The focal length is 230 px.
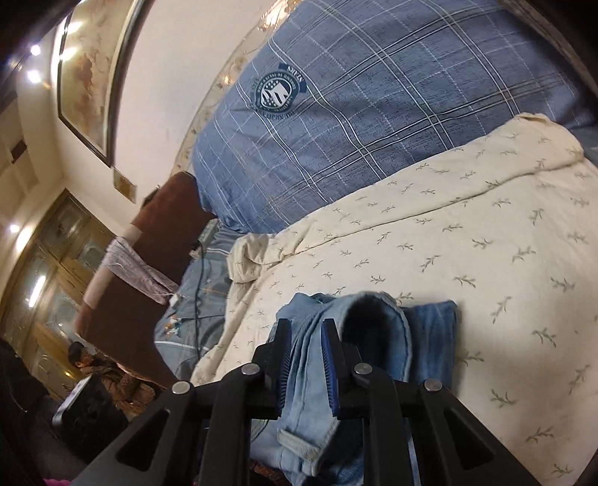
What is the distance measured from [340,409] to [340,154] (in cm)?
45.3

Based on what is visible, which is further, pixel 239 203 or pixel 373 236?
pixel 239 203

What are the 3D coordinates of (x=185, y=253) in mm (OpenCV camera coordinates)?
(-556, -51, 984)

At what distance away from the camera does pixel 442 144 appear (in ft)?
0.99

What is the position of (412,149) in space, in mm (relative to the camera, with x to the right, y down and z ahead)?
(194, -204, 340)

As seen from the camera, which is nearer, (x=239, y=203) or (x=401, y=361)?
(x=401, y=361)

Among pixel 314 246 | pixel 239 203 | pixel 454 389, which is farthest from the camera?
pixel 239 203

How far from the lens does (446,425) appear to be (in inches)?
1.95

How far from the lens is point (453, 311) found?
0.521ft

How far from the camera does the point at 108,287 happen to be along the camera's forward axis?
27.76 inches

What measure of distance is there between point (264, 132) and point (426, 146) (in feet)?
1.20

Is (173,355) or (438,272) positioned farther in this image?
(173,355)

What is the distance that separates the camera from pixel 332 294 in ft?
1.13

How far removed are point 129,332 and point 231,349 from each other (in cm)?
63.5

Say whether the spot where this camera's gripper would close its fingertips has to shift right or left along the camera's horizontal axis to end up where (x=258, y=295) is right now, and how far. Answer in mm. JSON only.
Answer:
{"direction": "left", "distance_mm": 109}

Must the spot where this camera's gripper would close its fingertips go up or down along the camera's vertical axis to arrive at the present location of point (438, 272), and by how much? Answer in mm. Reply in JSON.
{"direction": "up", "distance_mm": 28}

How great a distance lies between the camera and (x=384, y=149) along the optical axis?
1.213 feet

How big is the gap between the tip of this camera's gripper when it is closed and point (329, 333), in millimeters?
23

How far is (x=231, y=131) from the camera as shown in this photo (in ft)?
1.76

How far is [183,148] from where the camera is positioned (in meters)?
0.96

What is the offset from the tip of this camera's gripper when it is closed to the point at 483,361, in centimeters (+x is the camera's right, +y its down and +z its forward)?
(14.4, 4.2, 0.2)

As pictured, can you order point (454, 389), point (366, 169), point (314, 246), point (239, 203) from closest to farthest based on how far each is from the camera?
point (454, 389)
point (366, 169)
point (314, 246)
point (239, 203)

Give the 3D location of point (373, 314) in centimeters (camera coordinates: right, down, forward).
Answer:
(5.7, 4.1, 18.0)

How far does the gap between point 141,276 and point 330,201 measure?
818mm

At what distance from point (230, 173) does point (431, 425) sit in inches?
28.02

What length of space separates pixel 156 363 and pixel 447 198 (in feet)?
3.75

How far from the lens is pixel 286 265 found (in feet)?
1.75
